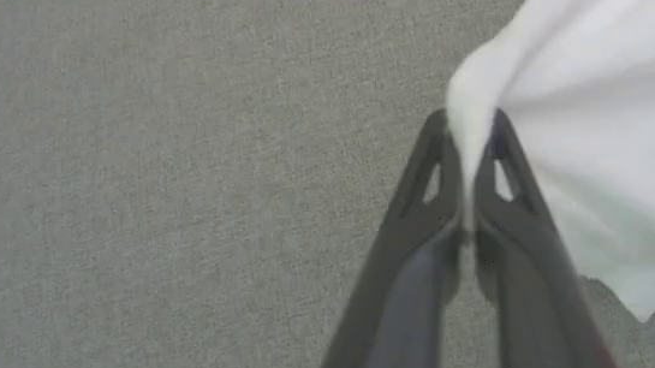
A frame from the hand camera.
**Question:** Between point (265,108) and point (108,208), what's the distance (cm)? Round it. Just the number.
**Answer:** 9

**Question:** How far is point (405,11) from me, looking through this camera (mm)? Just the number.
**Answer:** 257

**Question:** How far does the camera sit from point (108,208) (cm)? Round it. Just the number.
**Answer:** 31

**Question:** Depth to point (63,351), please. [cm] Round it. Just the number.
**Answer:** 30

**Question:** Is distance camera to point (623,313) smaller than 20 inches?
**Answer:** yep

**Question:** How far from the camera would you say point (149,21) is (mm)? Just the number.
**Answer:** 320

